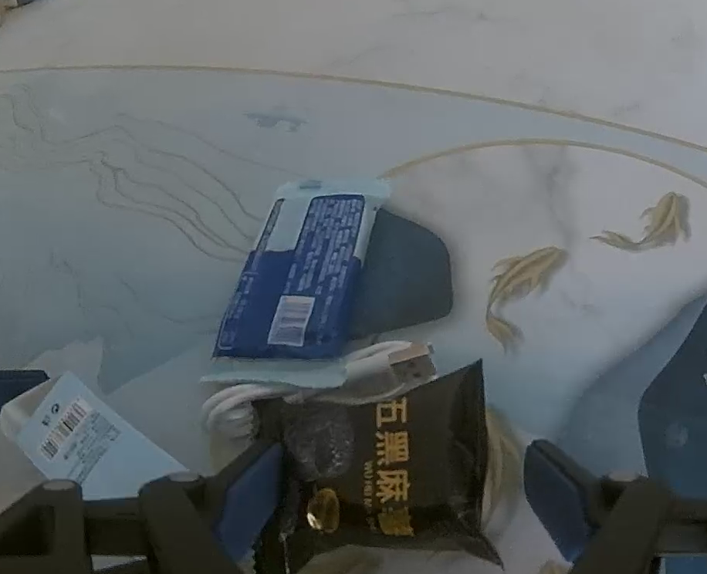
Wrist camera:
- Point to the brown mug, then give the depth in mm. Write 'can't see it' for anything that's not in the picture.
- can't see it
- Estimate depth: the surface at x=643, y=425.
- 165 mm, roughly.
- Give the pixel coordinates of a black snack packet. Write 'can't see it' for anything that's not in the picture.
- x=391, y=470
